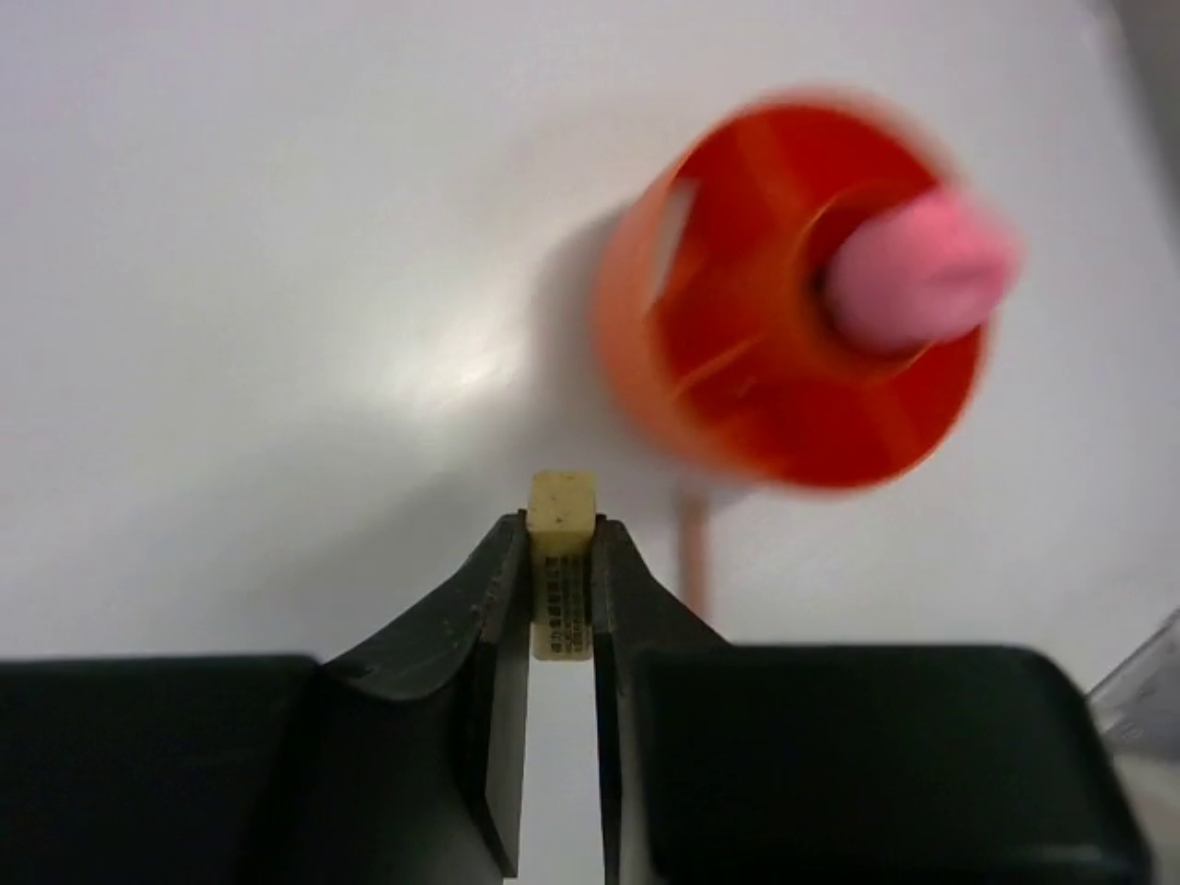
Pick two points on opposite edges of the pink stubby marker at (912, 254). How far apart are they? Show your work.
True span ≈ 4.3 cm
Edge pixels: (891, 210), (952, 338)
Span in pixels = sqrt((952 - 891)^2 + (338 - 210)^2) = 142 px
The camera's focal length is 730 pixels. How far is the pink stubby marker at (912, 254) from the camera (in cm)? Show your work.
Distance = focal length * true span / span in pixels = 730 * 4.3 / 142 = 22.1 cm
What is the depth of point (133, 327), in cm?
27.6
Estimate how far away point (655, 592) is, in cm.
10.0
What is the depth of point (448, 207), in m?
0.307
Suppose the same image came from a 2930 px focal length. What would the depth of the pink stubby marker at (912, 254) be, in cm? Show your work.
Distance = focal length * true span / span in pixels = 2930 * 4.3 / 142 = 88.7 cm
